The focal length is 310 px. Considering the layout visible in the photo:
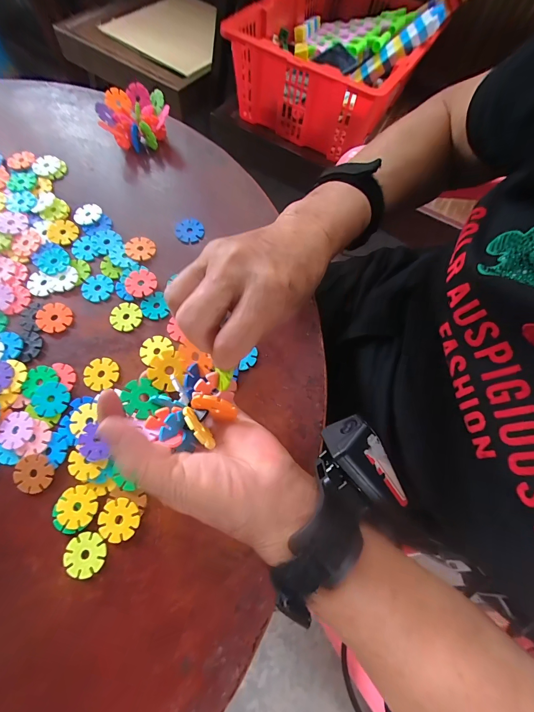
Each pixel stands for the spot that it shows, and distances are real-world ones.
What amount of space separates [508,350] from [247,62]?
0.73 metres

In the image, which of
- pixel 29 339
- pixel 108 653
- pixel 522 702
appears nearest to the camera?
pixel 522 702

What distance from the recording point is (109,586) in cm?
23.9

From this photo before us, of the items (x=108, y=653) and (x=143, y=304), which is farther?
(x=143, y=304)

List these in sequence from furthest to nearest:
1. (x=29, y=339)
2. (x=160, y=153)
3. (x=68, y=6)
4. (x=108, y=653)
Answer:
(x=68, y=6), (x=160, y=153), (x=29, y=339), (x=108, y=653)

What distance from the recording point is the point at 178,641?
225mm

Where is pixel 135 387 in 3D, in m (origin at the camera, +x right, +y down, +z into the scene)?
(-0.099, 0.024, 0.234)

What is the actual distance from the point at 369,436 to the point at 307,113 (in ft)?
2.44

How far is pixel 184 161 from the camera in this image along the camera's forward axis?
39.6 centimetres

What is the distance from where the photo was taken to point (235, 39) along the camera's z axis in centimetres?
57.5

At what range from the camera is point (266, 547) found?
17.4cm

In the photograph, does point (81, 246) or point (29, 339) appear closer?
point (29, 339)

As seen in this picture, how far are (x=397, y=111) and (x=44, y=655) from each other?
1.09 metres

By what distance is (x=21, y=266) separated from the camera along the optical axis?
332mm

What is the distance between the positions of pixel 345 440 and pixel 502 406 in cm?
9.0

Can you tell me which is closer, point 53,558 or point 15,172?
point 53,558

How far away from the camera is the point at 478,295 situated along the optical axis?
0.606 ft

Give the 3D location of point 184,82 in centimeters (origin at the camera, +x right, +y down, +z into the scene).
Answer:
(-20.3, -66.9, 76.2)

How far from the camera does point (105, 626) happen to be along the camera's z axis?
226 millimetres

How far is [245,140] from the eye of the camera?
2.278 ft

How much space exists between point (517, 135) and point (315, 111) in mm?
577

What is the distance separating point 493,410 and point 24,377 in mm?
374

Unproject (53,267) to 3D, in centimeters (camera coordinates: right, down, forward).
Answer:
(-22.4, -9.3, 32.7)
